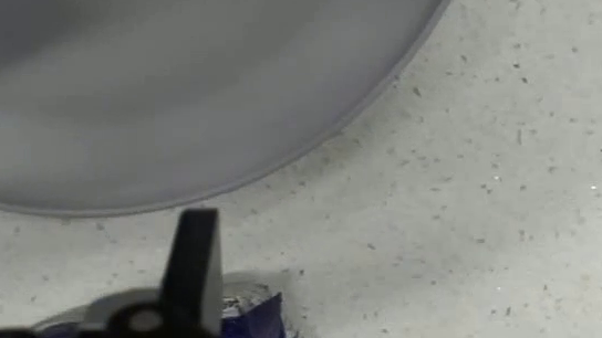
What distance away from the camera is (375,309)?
1.107 ft

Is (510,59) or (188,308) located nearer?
(188,308)

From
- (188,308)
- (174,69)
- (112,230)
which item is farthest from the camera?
(112,230)

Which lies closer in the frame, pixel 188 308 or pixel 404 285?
pixel 188 308

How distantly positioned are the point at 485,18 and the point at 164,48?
0.111m

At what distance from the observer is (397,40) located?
0.907 feet

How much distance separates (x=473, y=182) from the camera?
31.2cm

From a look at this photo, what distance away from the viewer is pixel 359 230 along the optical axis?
31.8 cm

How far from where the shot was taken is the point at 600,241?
12.96 inches

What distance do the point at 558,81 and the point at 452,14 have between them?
49 millimetres

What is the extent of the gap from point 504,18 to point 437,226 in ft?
0.283

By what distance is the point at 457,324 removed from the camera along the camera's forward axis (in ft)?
1.127

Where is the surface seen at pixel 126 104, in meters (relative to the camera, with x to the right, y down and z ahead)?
(-0.061, -0.023, 0.282)

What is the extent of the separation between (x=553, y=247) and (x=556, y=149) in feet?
0.147

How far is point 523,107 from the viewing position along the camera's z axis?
0.299 meters

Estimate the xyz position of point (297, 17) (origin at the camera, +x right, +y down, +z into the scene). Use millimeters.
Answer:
(-1, -51, 272)

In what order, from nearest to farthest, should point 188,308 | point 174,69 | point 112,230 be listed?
point 188,308
point 174,69
point 112,230

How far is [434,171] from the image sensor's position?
0.309 m

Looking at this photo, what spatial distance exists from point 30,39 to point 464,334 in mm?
211

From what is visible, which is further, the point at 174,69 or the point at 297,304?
the point at 297,304

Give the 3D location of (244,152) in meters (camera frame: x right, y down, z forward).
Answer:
(-0.021, -0.006, 0.293)

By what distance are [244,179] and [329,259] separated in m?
0.053

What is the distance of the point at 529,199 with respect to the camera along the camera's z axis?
31.8 centimetres
